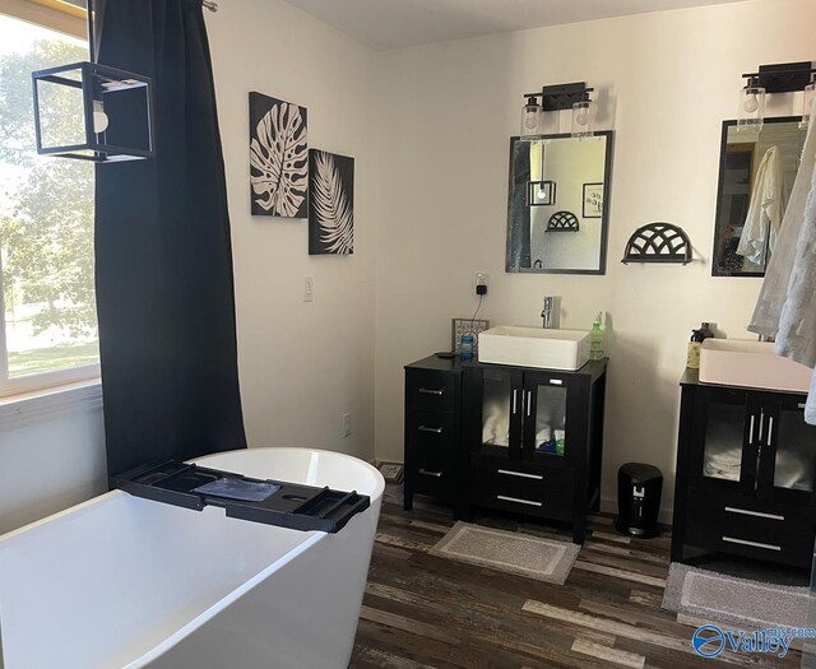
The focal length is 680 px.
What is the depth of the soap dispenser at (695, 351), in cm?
311.1
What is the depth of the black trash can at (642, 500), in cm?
317.4
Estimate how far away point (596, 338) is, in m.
3.387
